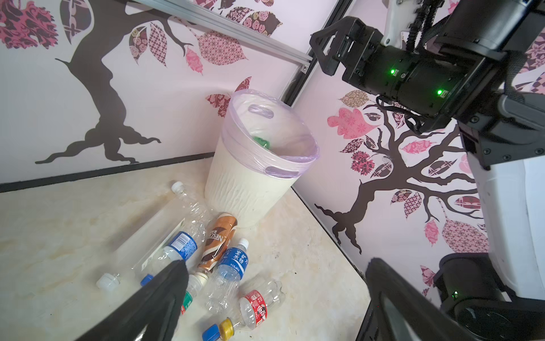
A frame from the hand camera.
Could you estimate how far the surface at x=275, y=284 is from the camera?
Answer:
49.4 cm
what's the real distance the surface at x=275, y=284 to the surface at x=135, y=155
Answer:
53.2 cm
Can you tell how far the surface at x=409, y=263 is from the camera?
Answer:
65.2 cm
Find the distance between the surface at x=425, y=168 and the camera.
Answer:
58.6 cm
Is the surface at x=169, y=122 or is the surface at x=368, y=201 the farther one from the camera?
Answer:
The surface at x=368, y=201
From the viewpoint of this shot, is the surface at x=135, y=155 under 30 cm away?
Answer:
No
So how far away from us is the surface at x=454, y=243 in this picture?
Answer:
56.8 cm
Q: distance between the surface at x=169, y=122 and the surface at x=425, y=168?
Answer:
80.0 cm
